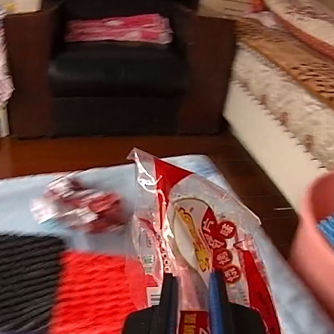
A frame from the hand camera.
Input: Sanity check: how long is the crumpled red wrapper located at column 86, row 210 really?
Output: approx. 8.1 cm
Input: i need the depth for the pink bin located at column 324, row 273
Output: approx. 31.6 cm
